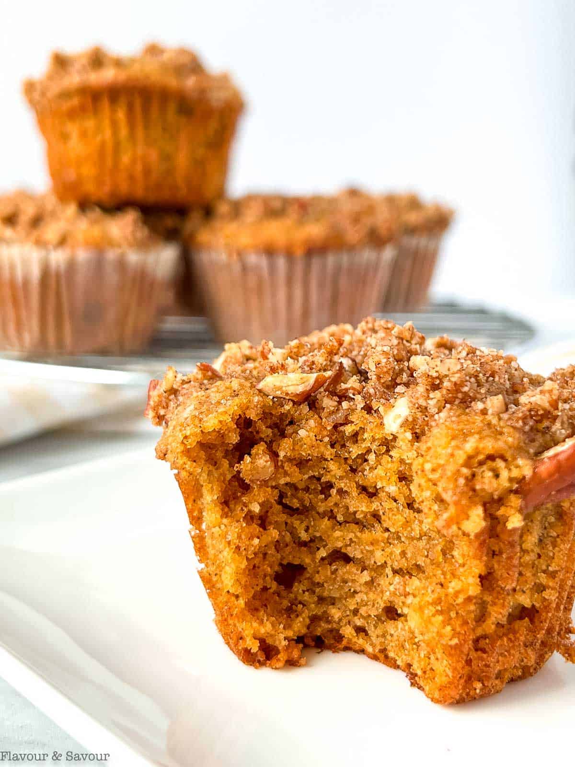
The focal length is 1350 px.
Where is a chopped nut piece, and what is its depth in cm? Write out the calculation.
Position in the image: (293, 385)
Edge pixels: (256, 388), (328, 379)
Size in pixels = sqrt((328 - 256)**2 + (388 - 379)**2) = 73 px
Real size ~ 1.4 cm
Distance = focal length * real size / size in pixels = 1350 * 1.4 / 73 = 25.9 cm
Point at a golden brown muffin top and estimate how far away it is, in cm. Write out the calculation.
Position in the image: (131, 75)
Edge pixels: (27, 80), (231, 80)
Size in pixels = 231 - 27 = 204 px
Real size ~ 6.3 cm
Distance = focal length * real size / size in pixels = 1350 * 6.3 / 204 = 41.7 cm
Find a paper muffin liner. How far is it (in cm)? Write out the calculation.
Position in the image: (289, 291)
Edge pixels: (205, 298), (387, 282)
Size in pixels = sqrt((387 - 205)**2 + (298 - 282)**2) = 183 px
Real size ~ 5.9 cm
Distance = focal length * real size / size in pixels = 1350 * 5.9 / 183 = 43.5 cm
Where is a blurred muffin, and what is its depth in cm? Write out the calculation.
Position in the image: (136, 127)
Edge pixels: (36, 113), (231, 140)
Size in pixels = sqrt((231 - 36)**2 + (140 - 113)**2) = 197 px
Real size ~ 6.1 cm
Distance = focal length * real size / size in pixels = 1350 * 6.1 / 197 = 41.8 cm
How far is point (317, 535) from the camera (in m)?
0.27
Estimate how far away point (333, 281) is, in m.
0.43
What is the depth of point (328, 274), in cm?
42.5
